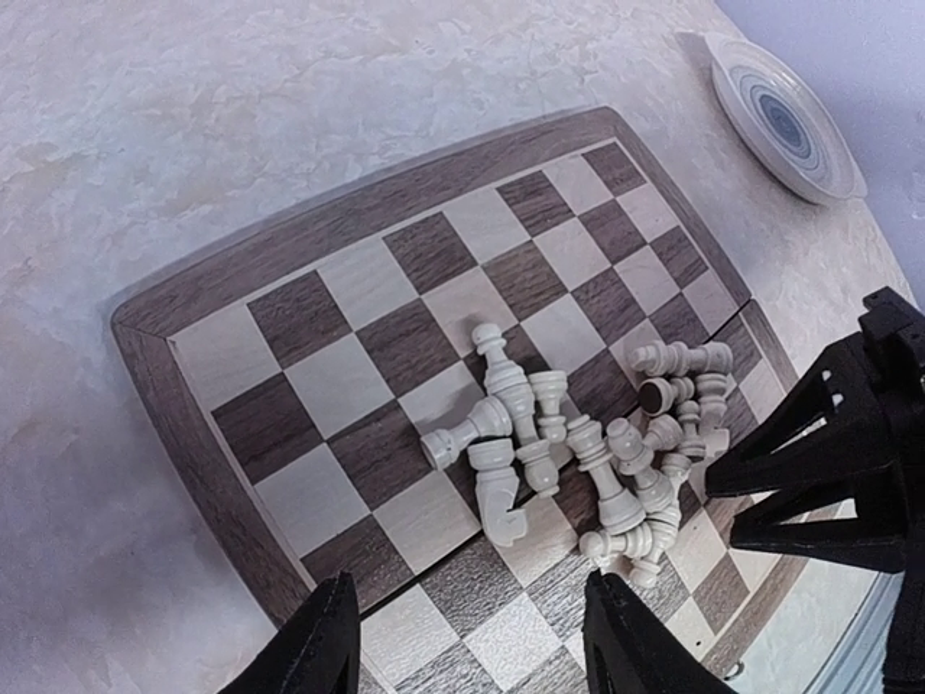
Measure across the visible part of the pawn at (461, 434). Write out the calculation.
Real span ≈ 3.2 cm
Edges: (425, 453), (506, 412)
Apparent span = √((506 − 425)² + (453 − 412)²) = 91 px
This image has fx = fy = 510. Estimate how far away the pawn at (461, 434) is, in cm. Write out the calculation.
Depth = focal length × real span / apparent span = 510 × 3.2 / 91 = 17.9 cm
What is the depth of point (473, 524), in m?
0.180
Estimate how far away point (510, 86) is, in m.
0.291
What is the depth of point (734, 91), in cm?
34.0
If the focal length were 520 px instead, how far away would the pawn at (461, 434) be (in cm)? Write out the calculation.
Depth = focal length × real span / apparent span = 520 × 3.2 / 91 = 18.3 cm
